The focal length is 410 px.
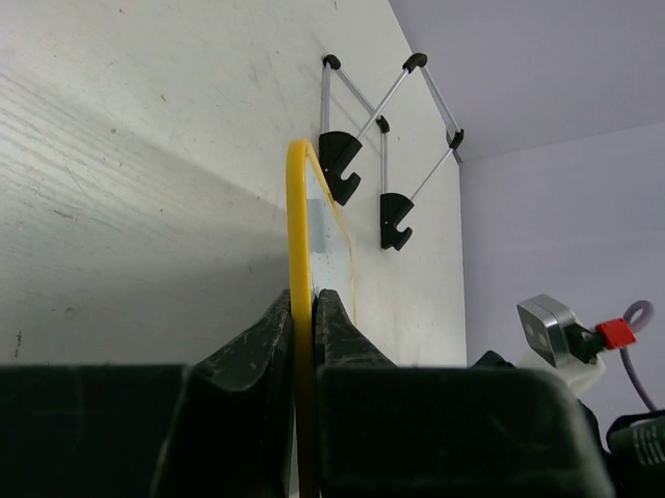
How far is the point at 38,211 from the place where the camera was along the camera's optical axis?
0.174 m

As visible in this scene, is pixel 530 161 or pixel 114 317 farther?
pixel 530 161

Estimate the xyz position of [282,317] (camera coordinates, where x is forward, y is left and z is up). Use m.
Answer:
(0.110, 0.012, -0.018)

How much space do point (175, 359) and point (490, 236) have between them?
844 millimetres

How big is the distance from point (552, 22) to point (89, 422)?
813mm

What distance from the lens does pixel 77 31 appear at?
7.78 inches

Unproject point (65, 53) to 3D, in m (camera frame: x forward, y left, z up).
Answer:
(0.191, 0.123, 0.095)

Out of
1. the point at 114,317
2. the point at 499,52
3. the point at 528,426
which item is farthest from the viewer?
the point at 499,52

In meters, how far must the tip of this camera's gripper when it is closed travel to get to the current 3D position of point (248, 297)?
0.144

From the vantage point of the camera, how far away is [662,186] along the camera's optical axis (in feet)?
2.586

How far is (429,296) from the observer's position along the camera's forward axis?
649 mm

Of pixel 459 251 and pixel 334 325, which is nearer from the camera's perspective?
pixel 334 325

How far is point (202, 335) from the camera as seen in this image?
0.245 meters

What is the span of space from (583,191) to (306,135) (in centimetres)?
74.6

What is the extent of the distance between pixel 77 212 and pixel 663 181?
991 millimetres

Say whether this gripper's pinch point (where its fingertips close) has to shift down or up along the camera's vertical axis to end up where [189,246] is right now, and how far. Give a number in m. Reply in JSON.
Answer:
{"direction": "up", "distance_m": 0.021}

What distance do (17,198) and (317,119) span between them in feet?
0.915

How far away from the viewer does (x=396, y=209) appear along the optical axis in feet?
1.624

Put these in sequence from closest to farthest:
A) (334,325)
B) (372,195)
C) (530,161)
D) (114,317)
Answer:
(334,325), (114,317), (372,195), (530,161)

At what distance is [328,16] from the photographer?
17.31 inches

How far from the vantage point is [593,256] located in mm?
807

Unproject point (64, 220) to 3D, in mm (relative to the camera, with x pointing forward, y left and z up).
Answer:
(184, 118, 15)

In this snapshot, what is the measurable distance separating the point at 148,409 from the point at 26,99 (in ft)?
0.657

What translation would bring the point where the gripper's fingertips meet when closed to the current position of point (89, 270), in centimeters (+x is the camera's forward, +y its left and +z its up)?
(4.2, 10.6, 0.9)

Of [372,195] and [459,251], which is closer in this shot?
[372,195]

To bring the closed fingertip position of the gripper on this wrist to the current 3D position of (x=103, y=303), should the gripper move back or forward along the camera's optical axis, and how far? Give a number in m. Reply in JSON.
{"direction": "forward", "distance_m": 0.046}

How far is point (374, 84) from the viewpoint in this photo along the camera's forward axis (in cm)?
53.4
